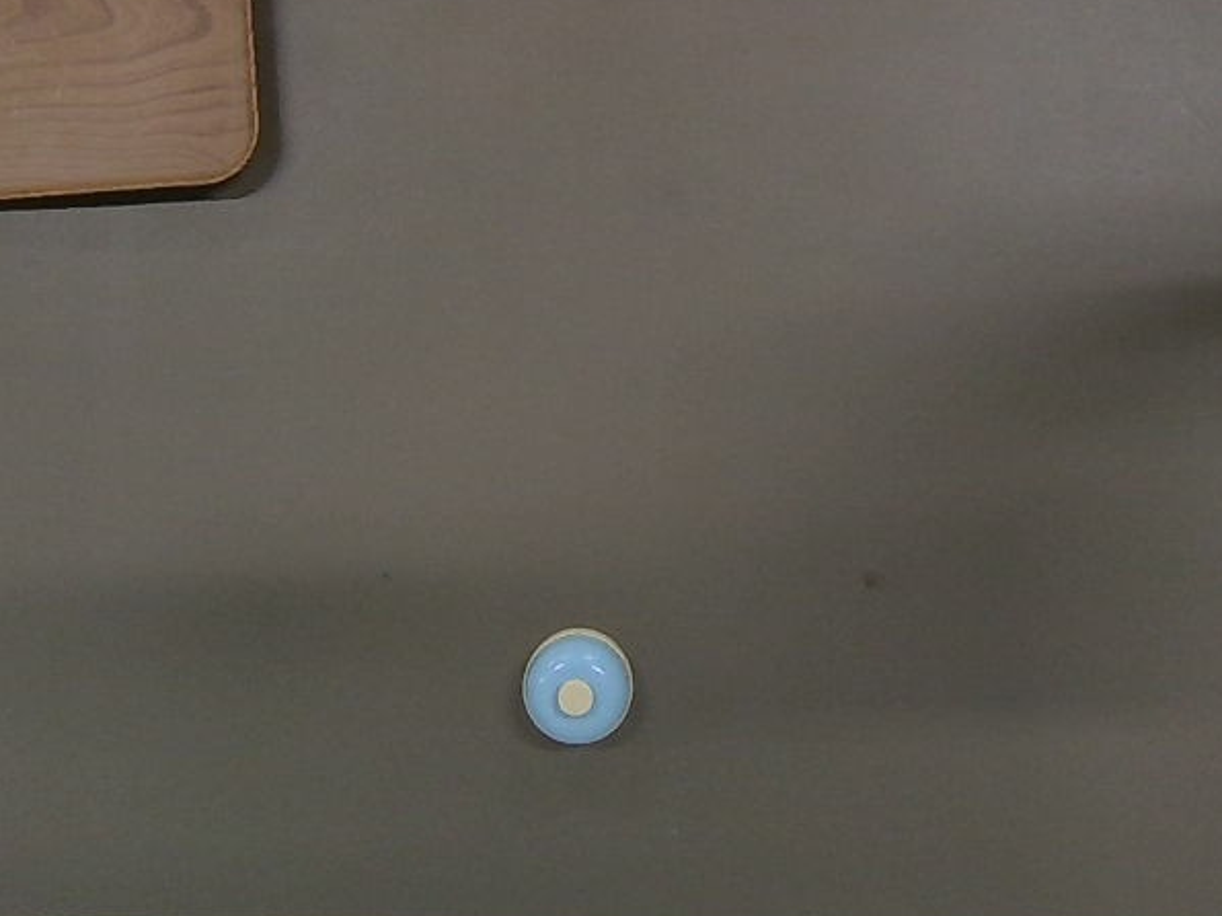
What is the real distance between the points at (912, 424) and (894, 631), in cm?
12.4
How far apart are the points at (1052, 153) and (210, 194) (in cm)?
51.2
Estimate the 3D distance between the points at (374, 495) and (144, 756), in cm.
20.0
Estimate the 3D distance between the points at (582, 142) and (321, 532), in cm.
28.2
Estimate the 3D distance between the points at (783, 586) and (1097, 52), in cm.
38.0
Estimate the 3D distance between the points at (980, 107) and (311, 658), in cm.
52.2
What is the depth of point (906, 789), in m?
0.823
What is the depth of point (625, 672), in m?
0.814
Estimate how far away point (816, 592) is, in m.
0.839
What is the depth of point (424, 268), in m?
0.852
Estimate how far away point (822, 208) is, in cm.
85.4
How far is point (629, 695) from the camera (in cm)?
82.1
